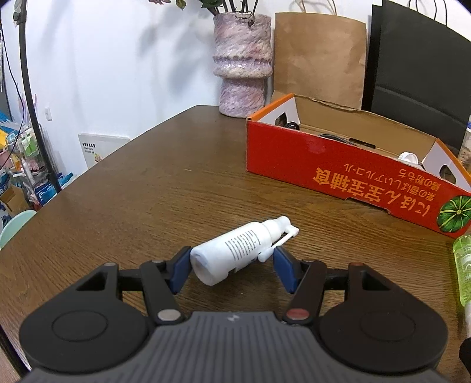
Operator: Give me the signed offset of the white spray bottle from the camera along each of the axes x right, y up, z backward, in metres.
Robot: (0.002, -0.034, -0.143)
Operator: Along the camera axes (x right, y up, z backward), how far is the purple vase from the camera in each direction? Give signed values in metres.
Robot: (0.017, 0.284, -0.376)
